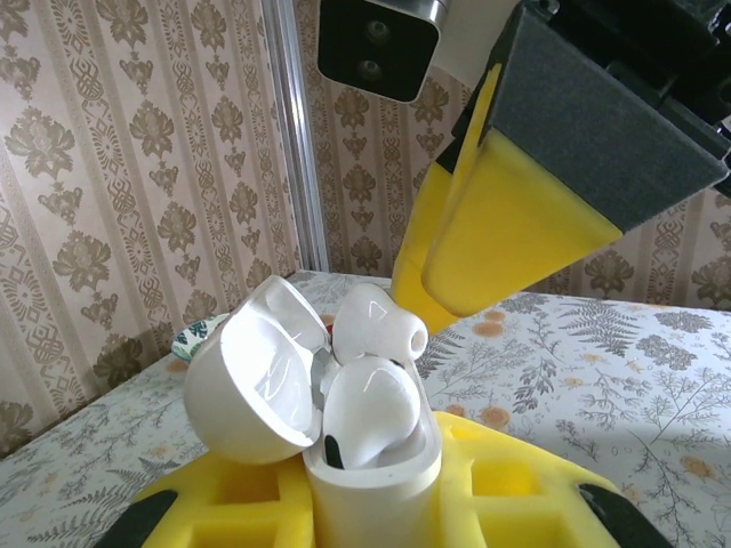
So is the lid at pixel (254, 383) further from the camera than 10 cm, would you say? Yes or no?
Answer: no
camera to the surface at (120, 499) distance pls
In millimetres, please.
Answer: 385 mm
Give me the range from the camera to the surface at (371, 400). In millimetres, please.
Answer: 65 mm
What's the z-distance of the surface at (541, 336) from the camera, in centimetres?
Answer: 56.8 cm
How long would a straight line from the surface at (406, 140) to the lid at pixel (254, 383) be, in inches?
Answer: 28.9 in
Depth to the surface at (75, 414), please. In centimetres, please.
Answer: 50.6 cm
